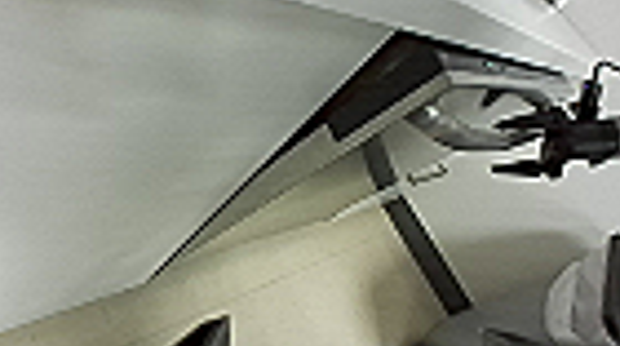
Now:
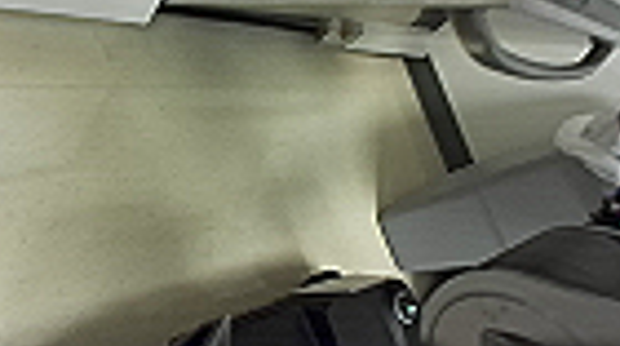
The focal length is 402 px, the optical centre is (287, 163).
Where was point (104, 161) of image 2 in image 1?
[87, 327]
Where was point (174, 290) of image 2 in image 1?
out of view
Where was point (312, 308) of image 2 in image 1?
out of view
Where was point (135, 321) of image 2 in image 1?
out of view
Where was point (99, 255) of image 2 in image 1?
out of view
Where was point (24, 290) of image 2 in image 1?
out of view
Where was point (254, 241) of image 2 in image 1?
out of view
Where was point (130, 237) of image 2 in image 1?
out of view
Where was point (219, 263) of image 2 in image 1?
out of view
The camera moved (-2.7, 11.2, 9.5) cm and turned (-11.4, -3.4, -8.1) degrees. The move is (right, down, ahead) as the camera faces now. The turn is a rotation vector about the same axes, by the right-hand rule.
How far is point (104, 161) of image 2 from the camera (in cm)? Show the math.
Same point in image 1: (87, 327)
Lens distortion: small
Corrected for the turn = (87, 327) rotated by (11.4, 3.4, 8.1) degrees = (111, 212)
Parallax in y = 212 - 161 = 51 px
Pixels from centre = 212 - 163 = 49 px
Depth = (focal length · move down - pixels from centre · move ahead) / parallax = (402 · 11.2 - 49 · 9.5) / 51 = (4502.4 - 465.5) / 51 = 4036.9 / 51 = 79.2 cm
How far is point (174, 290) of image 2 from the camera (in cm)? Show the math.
Same point in image 1: out of view, so can't triangulate
Depth by eye ≈ 79.7 cm
